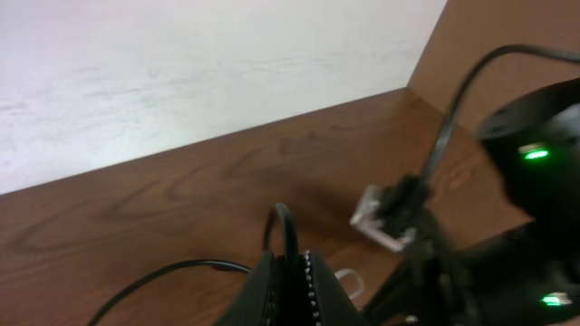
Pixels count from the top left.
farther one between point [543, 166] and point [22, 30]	point [22, 30]
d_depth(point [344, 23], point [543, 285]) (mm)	449
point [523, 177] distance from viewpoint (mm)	157
